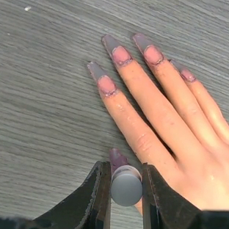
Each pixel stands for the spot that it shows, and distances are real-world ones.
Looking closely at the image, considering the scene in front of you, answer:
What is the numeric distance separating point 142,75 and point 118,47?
0.023 m

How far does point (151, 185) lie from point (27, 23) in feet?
0.412

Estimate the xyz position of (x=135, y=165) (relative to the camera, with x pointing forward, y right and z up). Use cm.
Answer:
(20.0, 1.5, -3.6)

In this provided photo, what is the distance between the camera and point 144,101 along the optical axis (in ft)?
0.583

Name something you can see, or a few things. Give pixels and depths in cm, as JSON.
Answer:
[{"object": "grey-white brush cap", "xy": [126, 188], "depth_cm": 13.9}, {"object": "thumb nail", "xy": [117, 158], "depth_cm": 18.4}]

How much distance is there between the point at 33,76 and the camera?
0.595 feet

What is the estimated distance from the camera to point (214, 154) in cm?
18.2

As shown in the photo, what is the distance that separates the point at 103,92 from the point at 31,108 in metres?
0.047

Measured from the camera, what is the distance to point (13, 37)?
17.7cm

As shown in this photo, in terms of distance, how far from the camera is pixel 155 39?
0.636ft

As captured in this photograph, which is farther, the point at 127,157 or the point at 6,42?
the point at 127,157

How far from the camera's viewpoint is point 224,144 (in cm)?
18.8

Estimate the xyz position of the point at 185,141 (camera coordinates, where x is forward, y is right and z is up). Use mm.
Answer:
(179, 45, -17)

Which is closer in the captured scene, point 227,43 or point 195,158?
point 195,158

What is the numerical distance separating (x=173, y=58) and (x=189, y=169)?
0.076 meters

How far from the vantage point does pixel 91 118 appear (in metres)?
0.191

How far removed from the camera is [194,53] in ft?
0.658

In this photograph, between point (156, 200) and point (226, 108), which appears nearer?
point (156, 200)
